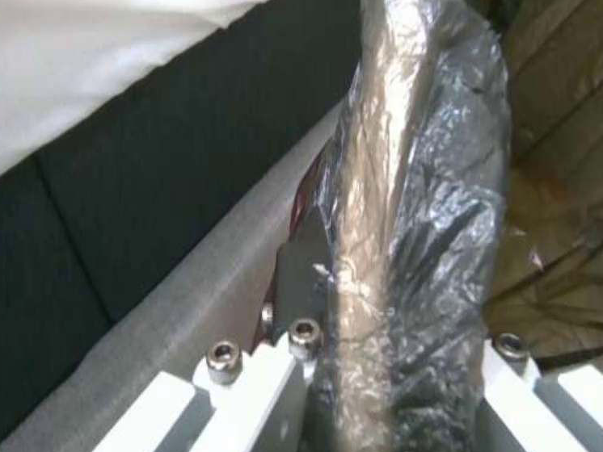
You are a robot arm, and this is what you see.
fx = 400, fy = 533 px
Where along the depth axis is the spot at pixel (13, 242), counting from the camera (cm)? No need to be exact. Digits only. Answer: 19
Say the depth of the spot at pixel (55, 73). Use cm. No need to be exact. Digits only. Answer: 18
Guess how far the spot at pixel (194, 12) is from the lens. Use cm. No need to be exact. Digits only. Answer: 24
Estimate the real-world distance between the spot at pixel (194, 12) and the spot at pixel (13, 242). Use cm. No need to be exact. Digits only. Answer: 14
Let me know the depth of the spot at pixel (85, 433). Use cm. No need to be exact. Digits only. Answer: 24
What distance is the spot at pixel (181, 124) from the camera at (cm)? No need to be exact. Digits only. Answer: 26
Tell me the distance from the viewpoint to the spot at pixel (145, 139). Use cm. No need to be exact. Digits only. Answer: 24
distance camera the spot at pixel (166, 362)
Use cm. No need to be exact. Digits only. Answer: 28
